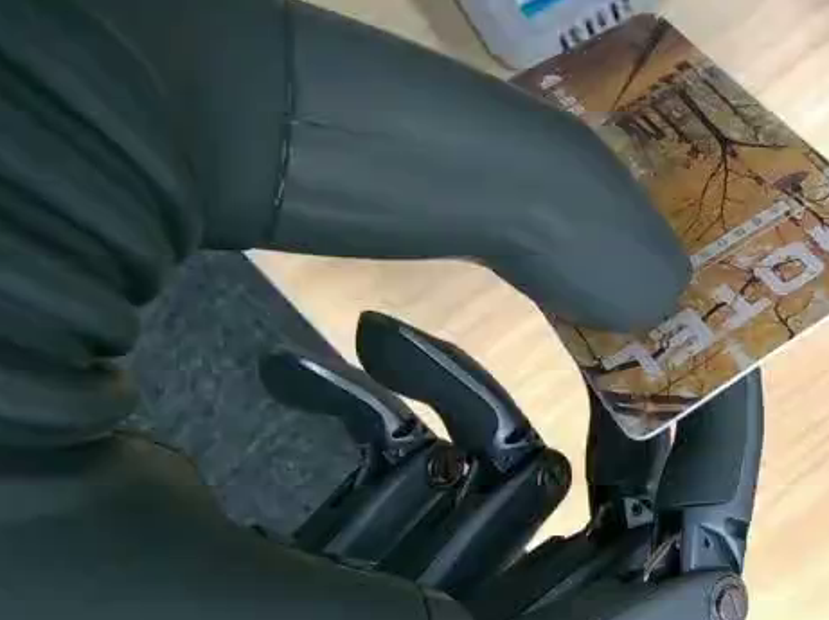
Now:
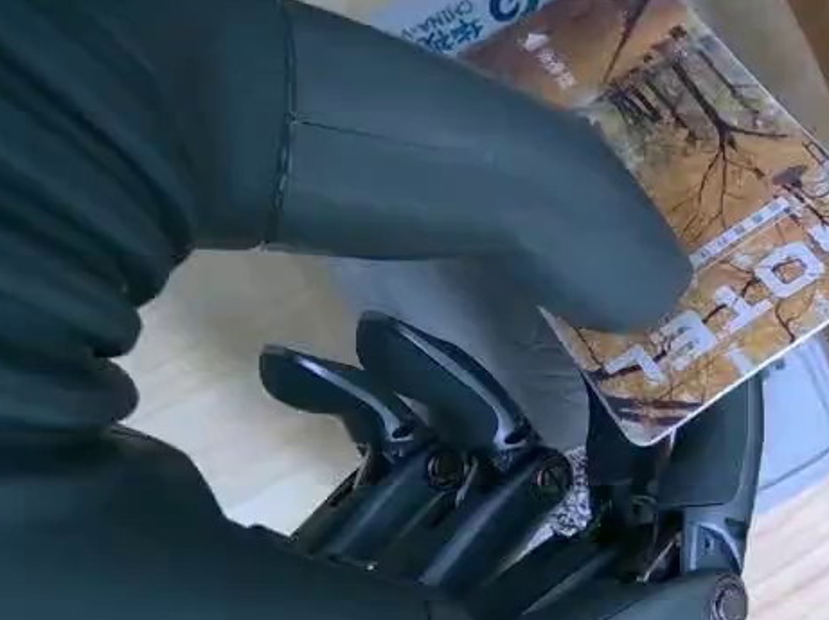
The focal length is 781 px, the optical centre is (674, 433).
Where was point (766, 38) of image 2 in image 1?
out of view
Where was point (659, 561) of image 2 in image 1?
moved
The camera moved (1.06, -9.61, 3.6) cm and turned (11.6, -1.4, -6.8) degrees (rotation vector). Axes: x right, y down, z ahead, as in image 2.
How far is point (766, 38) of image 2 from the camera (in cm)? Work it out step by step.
Match in image 1: out of view, so can't triangulate
Depth by eye ~ 18.4 cm
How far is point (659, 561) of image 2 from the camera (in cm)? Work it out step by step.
Match in image 1: it moved, so can't triangulate
Depth by eye ~ 12.5 cm
